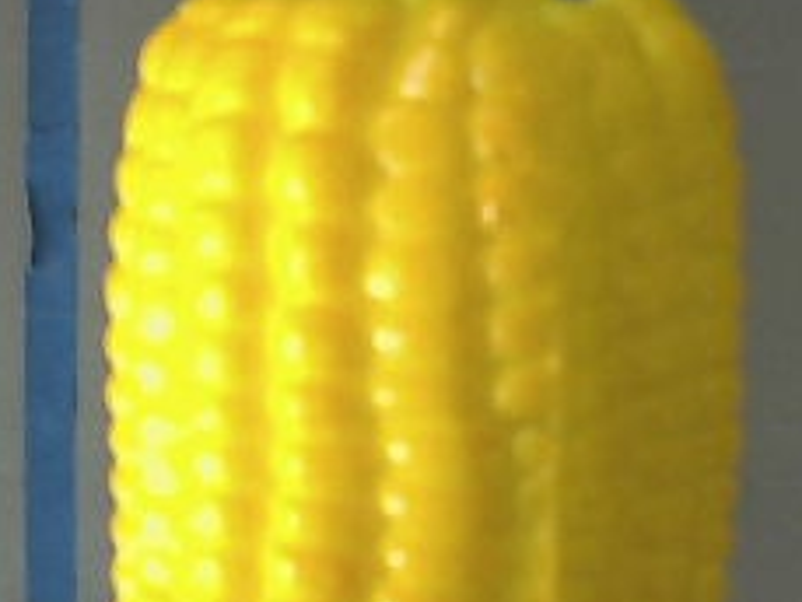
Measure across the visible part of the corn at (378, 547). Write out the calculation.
Physical span ~ 4.9 cm
Edges: (113, 547), (726, 547)
Span in the image = 726 - 113 = 613 px
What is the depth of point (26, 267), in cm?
31.7
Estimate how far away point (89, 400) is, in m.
0.32
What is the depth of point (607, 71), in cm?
11.8
